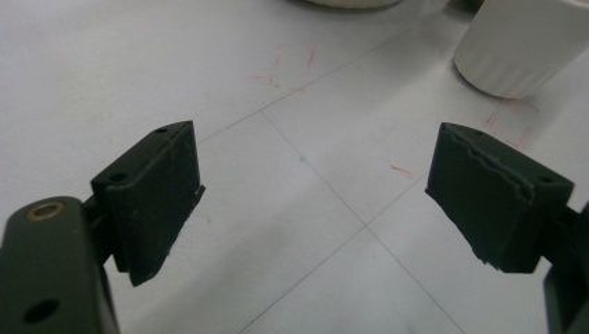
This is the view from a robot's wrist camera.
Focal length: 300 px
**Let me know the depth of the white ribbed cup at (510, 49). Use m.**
0.175 metres

